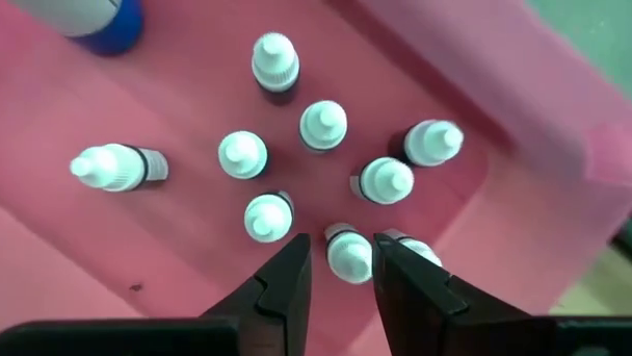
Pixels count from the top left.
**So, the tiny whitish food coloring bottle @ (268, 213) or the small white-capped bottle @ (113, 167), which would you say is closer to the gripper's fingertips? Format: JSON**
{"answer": "tiny whitish food coloring bottle"}

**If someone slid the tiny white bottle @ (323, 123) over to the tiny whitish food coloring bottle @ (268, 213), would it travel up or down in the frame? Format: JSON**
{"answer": "down"}

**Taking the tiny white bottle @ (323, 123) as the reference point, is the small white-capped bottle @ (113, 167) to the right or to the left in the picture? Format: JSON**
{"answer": "left"}

